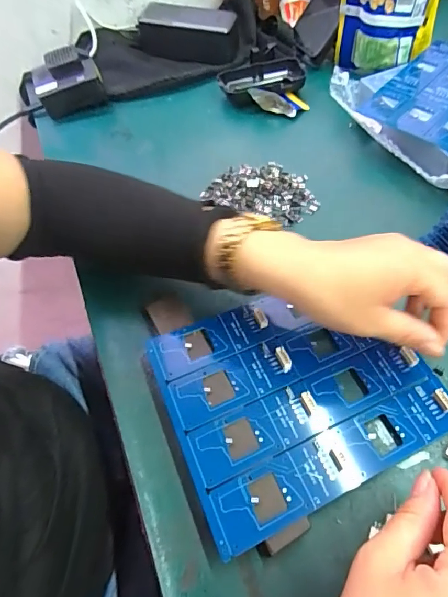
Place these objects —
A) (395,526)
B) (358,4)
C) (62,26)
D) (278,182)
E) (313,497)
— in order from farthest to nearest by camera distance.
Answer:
(62,26), (358,4), (278,182), (313,497), (395,526)

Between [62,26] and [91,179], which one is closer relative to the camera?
[91,179]

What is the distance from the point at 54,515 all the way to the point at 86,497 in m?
0.034

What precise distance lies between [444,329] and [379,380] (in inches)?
2.67

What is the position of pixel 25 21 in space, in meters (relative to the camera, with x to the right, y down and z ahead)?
(-0.266, -0.389, 0.624)

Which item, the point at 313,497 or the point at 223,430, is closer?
the point at 313,497

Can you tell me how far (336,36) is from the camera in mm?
544

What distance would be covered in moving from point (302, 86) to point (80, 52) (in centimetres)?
29.3

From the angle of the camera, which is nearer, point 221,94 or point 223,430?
point 223,430

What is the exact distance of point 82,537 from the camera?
13.88 inches

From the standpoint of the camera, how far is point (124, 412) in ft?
1.058

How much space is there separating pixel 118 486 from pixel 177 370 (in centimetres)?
15.2

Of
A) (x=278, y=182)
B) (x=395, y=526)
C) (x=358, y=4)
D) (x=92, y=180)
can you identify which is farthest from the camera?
(x=358, y=4)

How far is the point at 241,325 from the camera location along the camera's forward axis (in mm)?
338

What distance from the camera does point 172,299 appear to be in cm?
36.3

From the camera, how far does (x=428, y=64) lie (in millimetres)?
469

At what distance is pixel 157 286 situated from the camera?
368 millimetres

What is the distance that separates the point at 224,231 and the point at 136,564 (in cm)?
29.7

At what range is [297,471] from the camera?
266mm

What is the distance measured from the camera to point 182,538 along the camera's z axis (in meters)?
0.271

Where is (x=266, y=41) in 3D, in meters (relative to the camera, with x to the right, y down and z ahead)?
(0.070, -0.371, 0.588)

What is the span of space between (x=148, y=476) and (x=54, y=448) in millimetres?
93

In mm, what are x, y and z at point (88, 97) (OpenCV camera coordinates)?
(-165, -260, 563)
